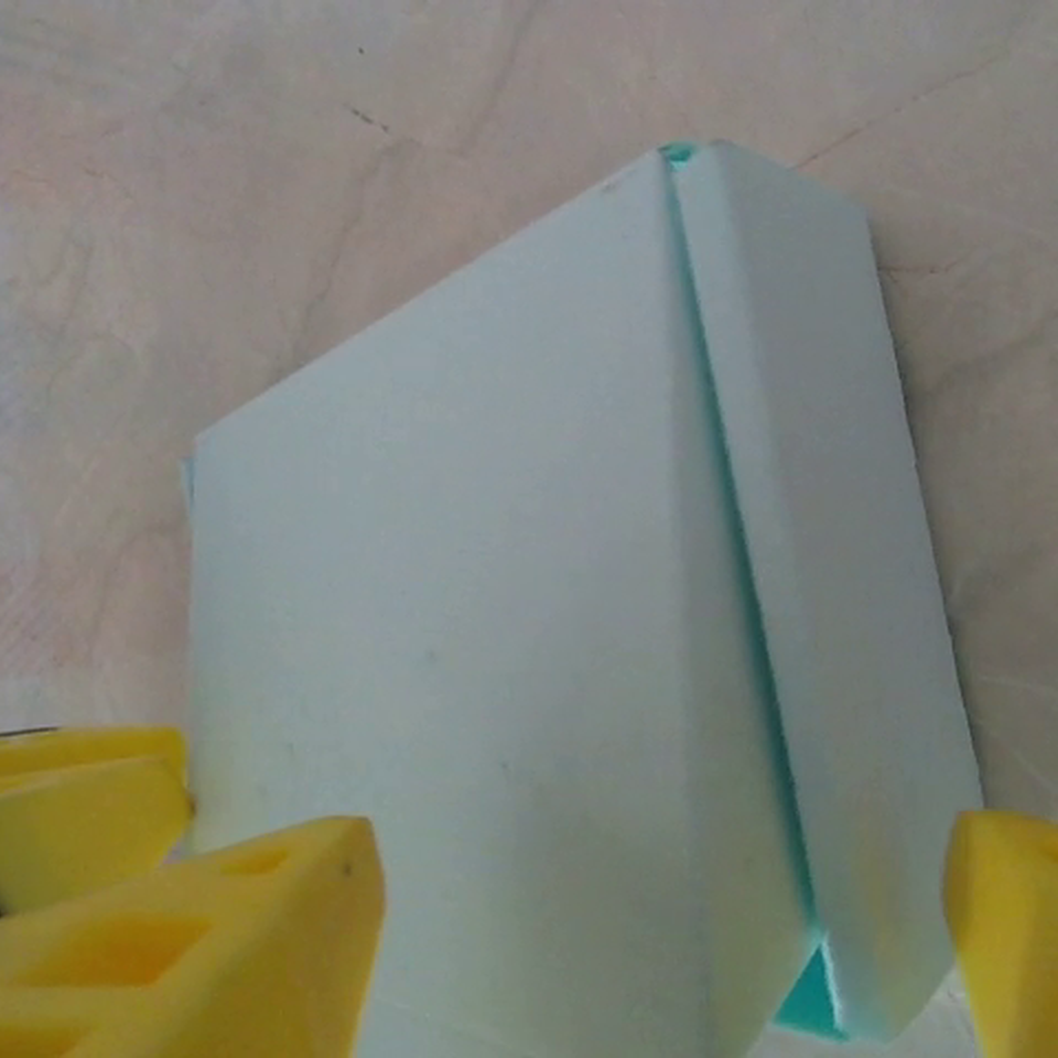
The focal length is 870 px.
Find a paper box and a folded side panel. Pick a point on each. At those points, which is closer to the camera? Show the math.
Paper box: pixel (461, 620), depth ≈ 12.5 cm
Folded side panel: pixel (834, 554), depth ≈ 10.4 cm
Compare the depths: 10.4 < 12.5
Closer to the camera: folded side panel
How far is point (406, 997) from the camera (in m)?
0.123
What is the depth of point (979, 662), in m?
0.124
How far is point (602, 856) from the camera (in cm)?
9.8
